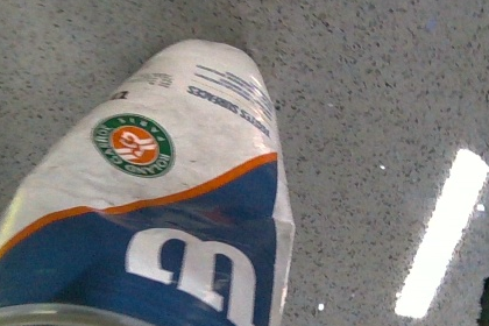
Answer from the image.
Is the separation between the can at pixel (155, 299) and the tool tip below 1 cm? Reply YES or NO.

NO

